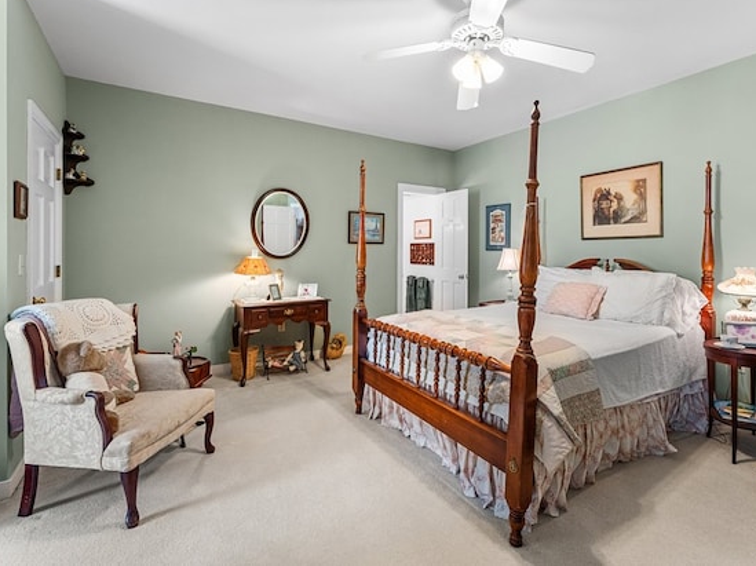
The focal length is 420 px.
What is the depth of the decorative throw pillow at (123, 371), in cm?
241.6
